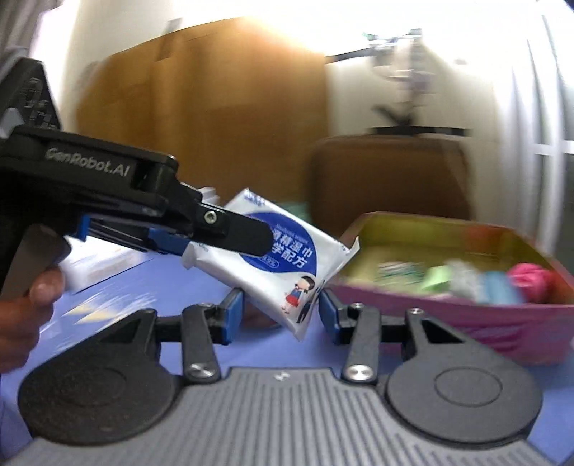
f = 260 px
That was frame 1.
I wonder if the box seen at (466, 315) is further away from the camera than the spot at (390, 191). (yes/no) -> no
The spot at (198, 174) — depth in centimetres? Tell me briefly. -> Approximately 58.9 cm.
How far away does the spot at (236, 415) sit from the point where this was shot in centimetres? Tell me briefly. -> Roughly 4.2 cm.
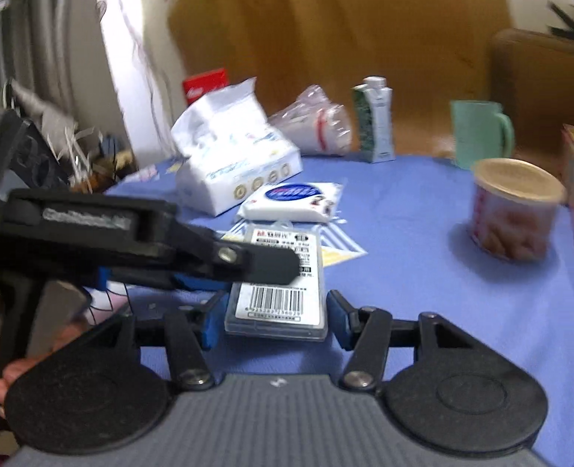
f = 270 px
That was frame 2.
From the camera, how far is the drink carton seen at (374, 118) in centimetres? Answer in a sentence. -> Its depth is about 35.1 cm.
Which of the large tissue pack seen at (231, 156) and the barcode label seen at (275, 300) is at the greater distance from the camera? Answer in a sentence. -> The large tissue pack is more distant.
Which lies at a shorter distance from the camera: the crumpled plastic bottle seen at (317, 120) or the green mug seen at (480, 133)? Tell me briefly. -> The green mug, it seems.
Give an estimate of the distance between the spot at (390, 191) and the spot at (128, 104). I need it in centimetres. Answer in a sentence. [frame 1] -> It's about 67.8 cm.
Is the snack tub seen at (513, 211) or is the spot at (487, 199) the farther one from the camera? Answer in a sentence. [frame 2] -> My answer is the spot at (487, 199).
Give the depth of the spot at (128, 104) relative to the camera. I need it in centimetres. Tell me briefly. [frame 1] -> Somewhere near 56.2 cm.
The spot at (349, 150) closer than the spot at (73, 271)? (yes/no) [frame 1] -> no
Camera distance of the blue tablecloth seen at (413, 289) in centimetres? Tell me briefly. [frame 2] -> Estimated at 16.1 cm.
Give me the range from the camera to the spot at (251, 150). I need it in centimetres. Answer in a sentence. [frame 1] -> It's 55.6 cm away.
